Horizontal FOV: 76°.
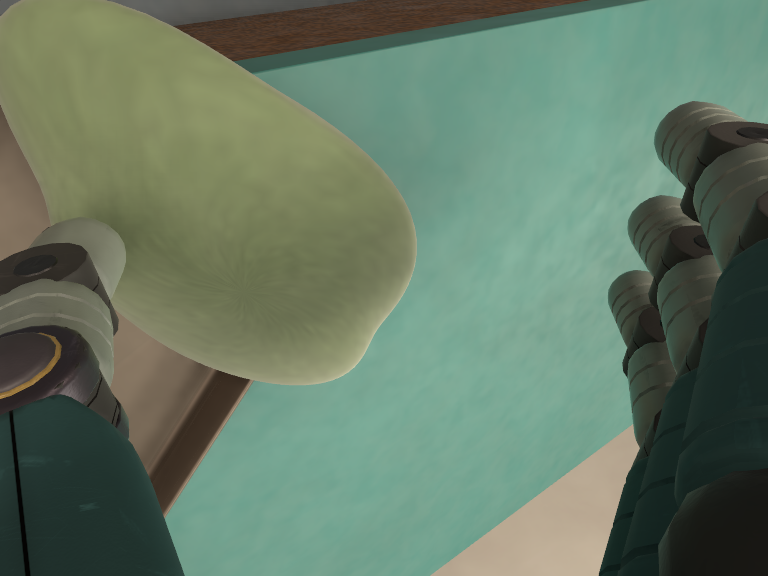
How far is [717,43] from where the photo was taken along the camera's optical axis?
58.7 cm

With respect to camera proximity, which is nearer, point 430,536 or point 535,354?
point 535,354

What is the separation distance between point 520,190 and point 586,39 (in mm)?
151

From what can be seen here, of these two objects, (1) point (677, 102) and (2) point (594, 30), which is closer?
(2) point (594, 30)

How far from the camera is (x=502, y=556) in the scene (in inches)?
63.46

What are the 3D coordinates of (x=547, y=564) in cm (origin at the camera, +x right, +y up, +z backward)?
(53.0, -89.6, -158.1)

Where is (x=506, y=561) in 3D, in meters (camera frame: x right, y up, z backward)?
(0.401, -0.896, -1.598)

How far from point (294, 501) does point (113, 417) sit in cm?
45.1

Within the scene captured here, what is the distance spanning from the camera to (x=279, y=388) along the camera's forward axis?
1.485 ft

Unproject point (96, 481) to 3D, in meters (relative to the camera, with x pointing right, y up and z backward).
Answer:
(-0.057, -0.038, -0.097)

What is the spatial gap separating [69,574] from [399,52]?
1.213 feet

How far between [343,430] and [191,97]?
0.402m

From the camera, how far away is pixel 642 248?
0.189 m

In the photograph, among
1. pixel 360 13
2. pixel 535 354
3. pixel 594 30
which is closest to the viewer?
pixel 594 30

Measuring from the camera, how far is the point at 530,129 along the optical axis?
480mm

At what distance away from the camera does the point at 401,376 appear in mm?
544

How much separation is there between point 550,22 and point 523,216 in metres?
0.187

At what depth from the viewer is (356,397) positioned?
1.699 ft

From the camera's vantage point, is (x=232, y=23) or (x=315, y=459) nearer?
(x=315, y=459)

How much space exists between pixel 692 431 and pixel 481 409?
624mm

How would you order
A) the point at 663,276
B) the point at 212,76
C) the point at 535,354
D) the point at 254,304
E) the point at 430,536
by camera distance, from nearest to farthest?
the point at 663,276
the point at 212,76
the point at 254,304
the point at 535,354
the point at 430,536

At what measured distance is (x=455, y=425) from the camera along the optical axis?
2.146 feet

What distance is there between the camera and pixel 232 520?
49.9 cm
